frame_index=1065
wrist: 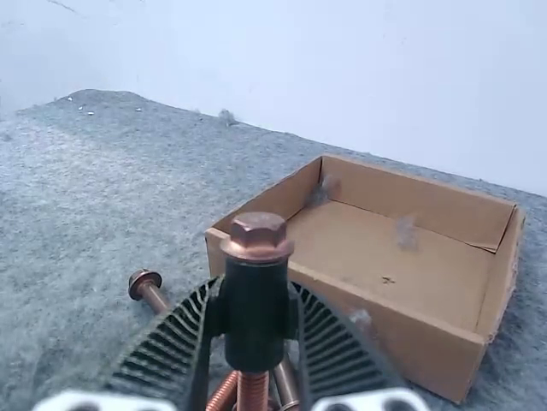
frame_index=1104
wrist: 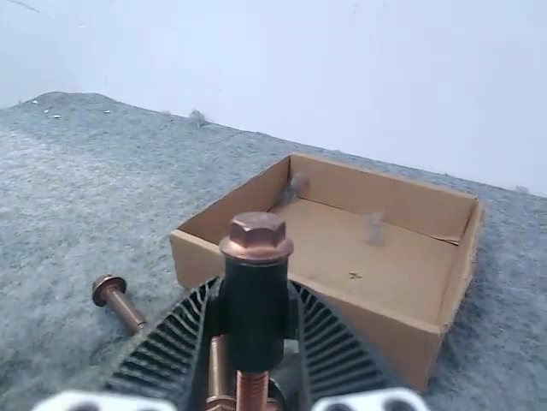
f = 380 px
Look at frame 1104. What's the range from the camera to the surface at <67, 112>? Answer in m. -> 0.567 m
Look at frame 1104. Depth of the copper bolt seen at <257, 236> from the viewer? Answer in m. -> 0.107 m
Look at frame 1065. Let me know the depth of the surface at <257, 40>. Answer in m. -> 0.469 m
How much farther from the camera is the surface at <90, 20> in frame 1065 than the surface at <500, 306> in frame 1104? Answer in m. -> 0.391 m
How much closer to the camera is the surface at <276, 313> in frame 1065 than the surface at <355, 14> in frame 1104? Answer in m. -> 0.270 m
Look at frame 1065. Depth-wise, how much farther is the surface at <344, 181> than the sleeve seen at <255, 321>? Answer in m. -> 0.228 m
